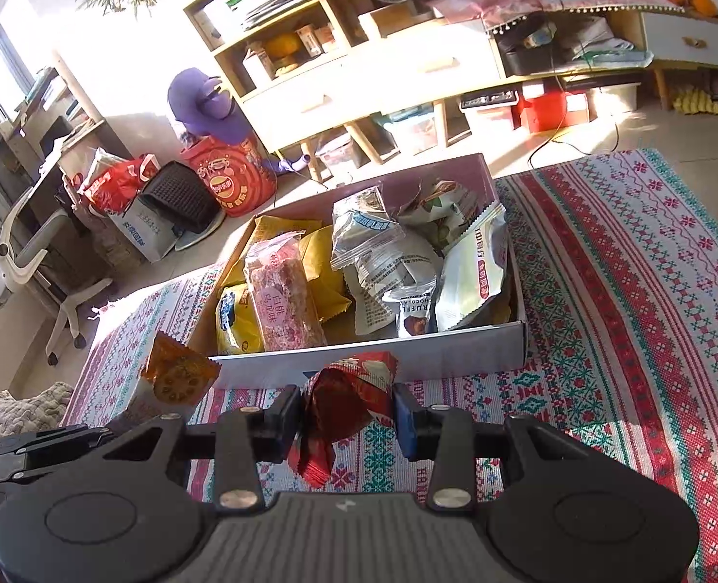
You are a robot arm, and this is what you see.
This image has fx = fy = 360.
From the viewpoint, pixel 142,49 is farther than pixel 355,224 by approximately 76 cm.
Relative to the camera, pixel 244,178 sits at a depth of 123 cm.
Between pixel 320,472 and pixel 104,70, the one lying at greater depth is pixel 104,70.
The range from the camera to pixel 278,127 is 103 cm.
